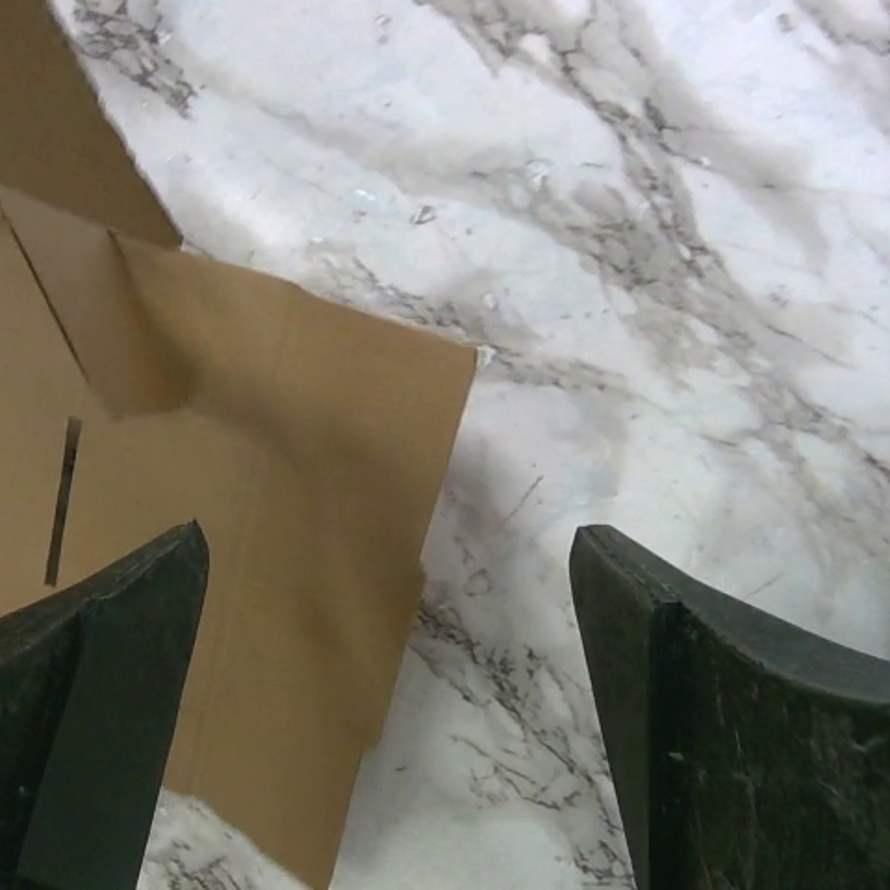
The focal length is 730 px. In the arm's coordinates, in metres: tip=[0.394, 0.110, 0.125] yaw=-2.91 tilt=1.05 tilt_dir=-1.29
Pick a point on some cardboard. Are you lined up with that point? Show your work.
Cardboard: pixel (15, 292)
Going straight down, the gripper lands at: (420, 550)
Error right in the image ≈ -0.130 m
Error up in the image ≈ 0.084 m
Image right, in the arm's axes = (cos(yaw), sin(yaw)) = (cos(-2.91), sin(-2.91)) = (-0.973, -0.230)
Image up, in the arm's axes = (-sin(yaw), cos(yaw)) = (0.230, -0.973)
Move = error right · image right + error up · image up = -0.130 · (-0.973, -0.230) + 0.084 · (0.230, -0.973) = (0.146, -0.052) m
Goal = tip + move = (0.394, 0.110) + (0.146, -0.052) = (0.540, 0.058) m
Distance to move = √(0.146² + (-0.052)²) = 0.155 m
Lined up (within 0.02 m)? 0.155 ≥ 0.02, so no
